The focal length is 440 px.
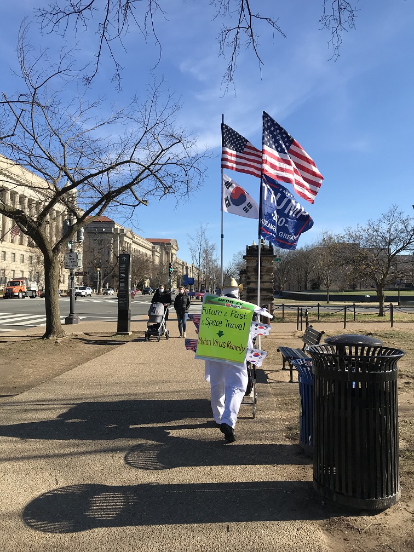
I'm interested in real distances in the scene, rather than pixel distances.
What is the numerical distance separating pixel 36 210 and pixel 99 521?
498 inches

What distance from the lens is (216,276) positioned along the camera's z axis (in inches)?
2741

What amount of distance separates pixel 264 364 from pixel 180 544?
7247 mm

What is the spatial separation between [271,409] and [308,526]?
3.07 m

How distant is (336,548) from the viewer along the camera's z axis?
2861 millimetres

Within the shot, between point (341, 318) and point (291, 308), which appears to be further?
point (291, 308)

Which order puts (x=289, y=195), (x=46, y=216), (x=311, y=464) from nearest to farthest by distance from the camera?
(x=311, y=464), (x=289, y=195), (x=46, y=216)

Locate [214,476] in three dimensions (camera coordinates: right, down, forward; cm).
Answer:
(7, 179, 394)

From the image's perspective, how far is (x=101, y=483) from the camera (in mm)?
3816

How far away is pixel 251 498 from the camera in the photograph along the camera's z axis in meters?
3.54

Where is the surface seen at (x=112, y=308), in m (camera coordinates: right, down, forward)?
(-7.90, 2.68, 37.03)

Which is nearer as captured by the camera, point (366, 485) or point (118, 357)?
point (366, 485)

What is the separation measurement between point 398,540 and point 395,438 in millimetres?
707

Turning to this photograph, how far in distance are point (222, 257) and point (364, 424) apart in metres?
5.21

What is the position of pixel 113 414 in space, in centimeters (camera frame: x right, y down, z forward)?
(-125, 185, 590)

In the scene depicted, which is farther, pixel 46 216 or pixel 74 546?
pixel 46 216

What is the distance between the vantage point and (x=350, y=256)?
31750mm

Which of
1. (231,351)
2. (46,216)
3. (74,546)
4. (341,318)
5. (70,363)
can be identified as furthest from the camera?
(341,318)

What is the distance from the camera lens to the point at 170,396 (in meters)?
6.88

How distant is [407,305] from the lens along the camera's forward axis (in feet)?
136

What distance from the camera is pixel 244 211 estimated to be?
8094 millimetres

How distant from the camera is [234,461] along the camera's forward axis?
4320mm

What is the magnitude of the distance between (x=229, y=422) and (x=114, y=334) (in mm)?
11896
